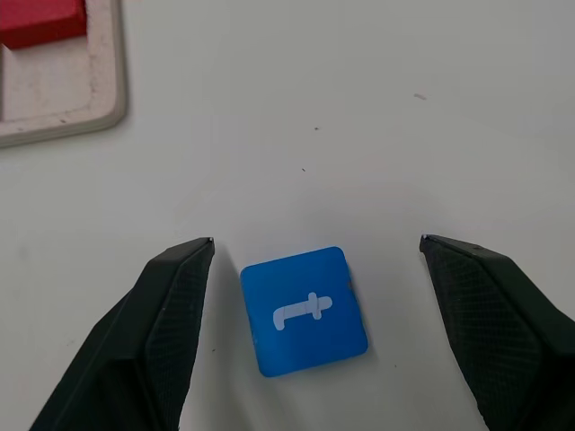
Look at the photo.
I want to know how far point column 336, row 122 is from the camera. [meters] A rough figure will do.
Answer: About 0.13 m.
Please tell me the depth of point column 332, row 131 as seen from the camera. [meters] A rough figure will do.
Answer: About 0.13 m.
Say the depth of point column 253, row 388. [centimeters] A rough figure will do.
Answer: About 10 cm.
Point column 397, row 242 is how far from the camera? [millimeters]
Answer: About 117 mm.
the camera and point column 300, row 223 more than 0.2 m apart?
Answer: No.
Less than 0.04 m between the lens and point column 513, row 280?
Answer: No.
